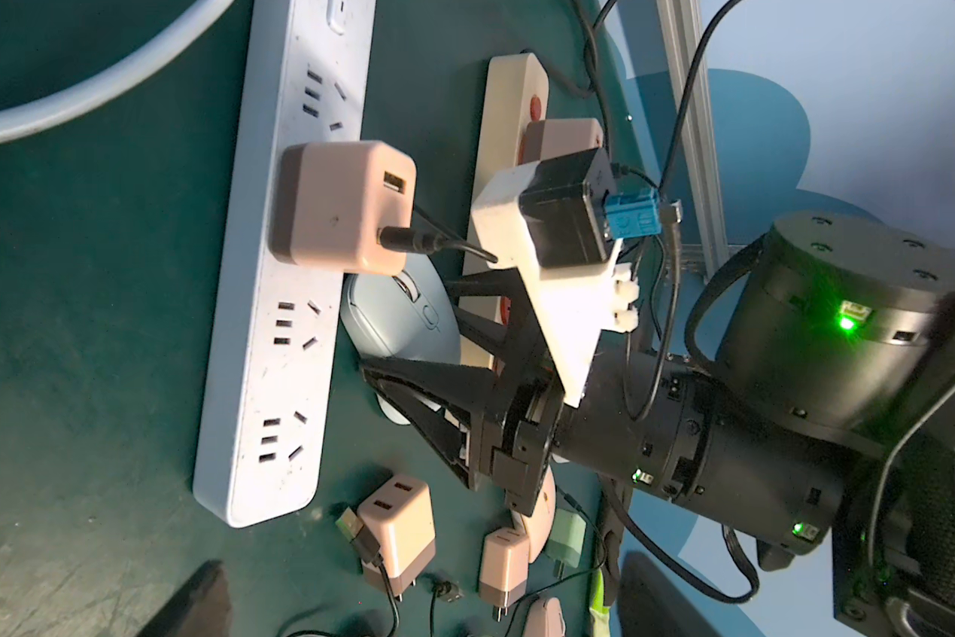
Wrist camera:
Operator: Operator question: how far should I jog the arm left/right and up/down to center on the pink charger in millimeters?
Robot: left by 28, then up by 31
